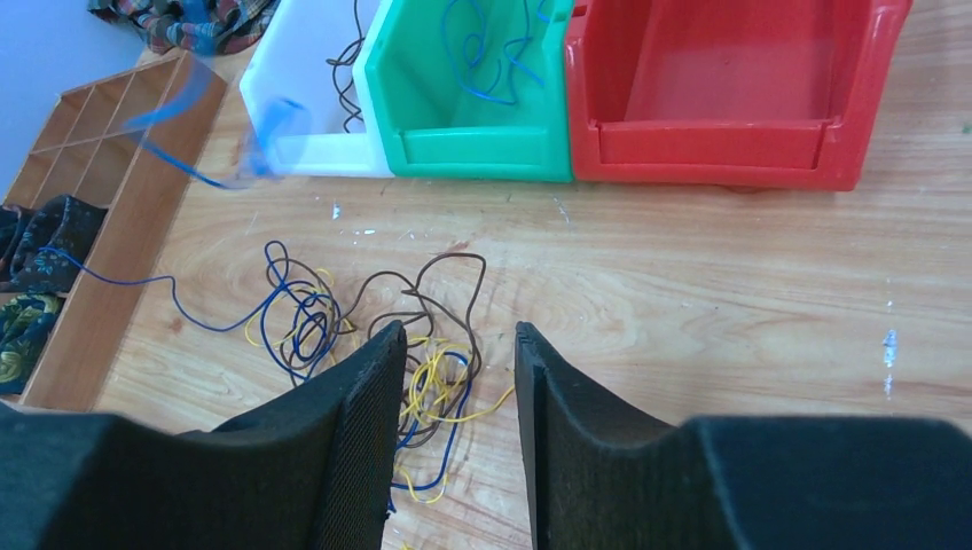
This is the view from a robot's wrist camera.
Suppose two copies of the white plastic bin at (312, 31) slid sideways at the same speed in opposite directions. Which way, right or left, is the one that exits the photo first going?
left

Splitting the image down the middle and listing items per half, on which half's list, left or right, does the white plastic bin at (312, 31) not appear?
right

